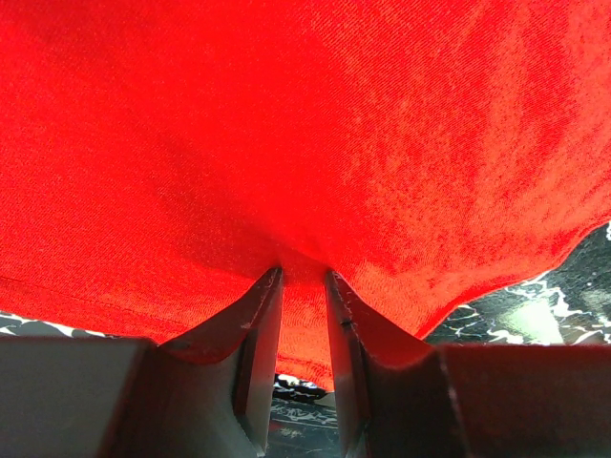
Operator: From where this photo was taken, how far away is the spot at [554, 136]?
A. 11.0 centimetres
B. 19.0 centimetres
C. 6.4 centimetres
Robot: A. 11.0 centimetres
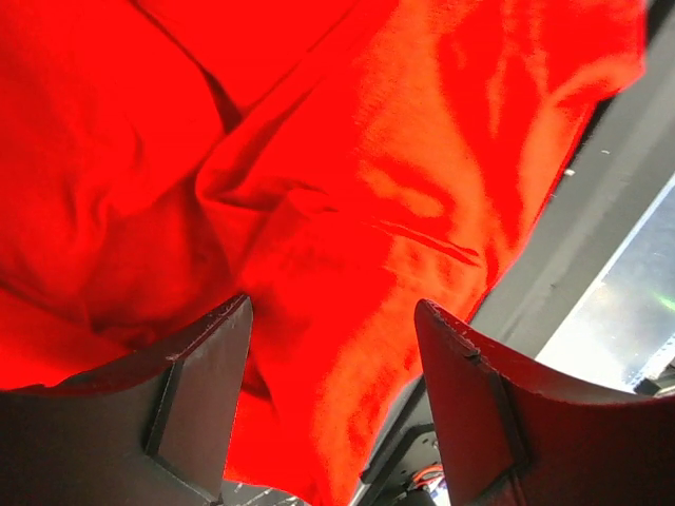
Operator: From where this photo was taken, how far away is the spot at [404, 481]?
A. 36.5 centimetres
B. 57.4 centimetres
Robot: A. 36.5 centimetres
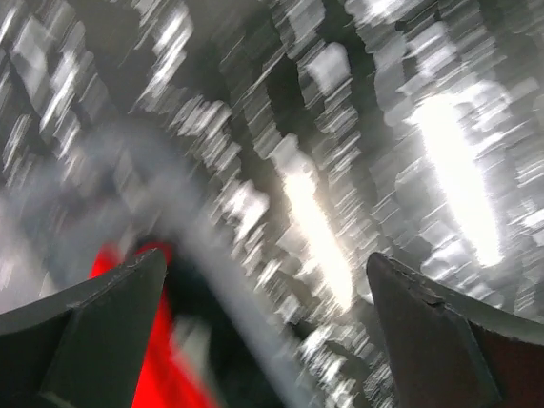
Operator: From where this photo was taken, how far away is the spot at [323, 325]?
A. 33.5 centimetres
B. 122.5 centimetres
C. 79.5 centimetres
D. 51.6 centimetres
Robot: A. 33.5 centimetres
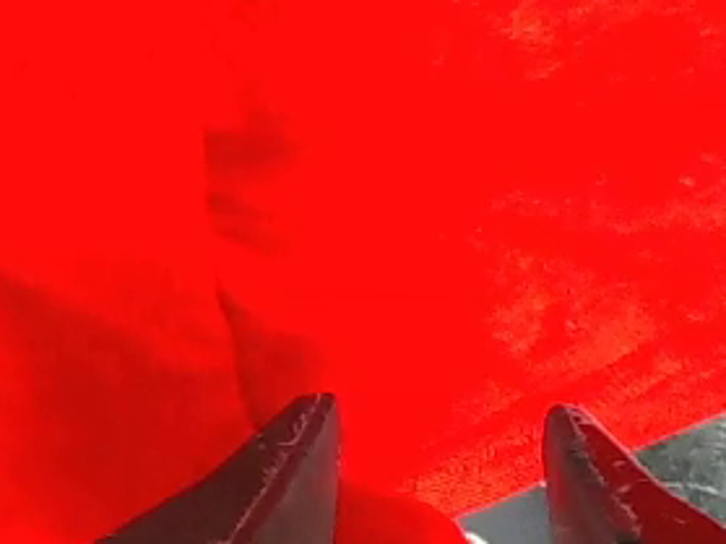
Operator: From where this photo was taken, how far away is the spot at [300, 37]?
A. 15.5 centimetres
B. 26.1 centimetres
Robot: A. 15.5 centimetres
